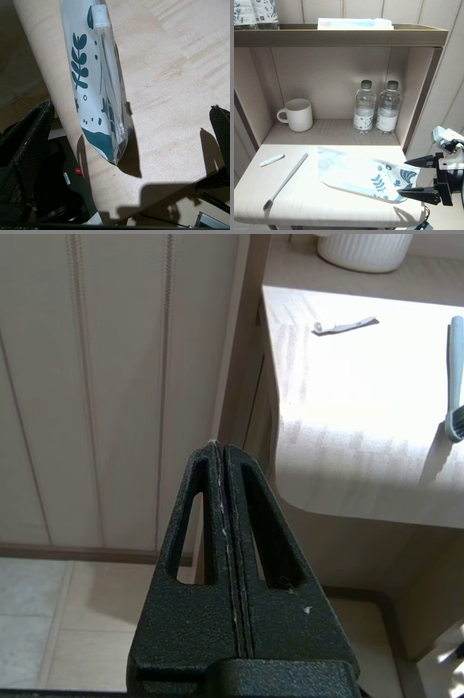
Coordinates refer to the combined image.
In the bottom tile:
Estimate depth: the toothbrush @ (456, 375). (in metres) Around 0.341 metres.
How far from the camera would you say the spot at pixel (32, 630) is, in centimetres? Around 93.7 centimetres.
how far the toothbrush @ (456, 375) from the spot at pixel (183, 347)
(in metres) Around 0.417 metres.
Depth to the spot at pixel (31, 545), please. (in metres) Around 1.051 metres.
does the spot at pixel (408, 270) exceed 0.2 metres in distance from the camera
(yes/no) Yes.
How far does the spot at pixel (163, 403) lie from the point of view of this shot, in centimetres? Around 73.2 centimetres.
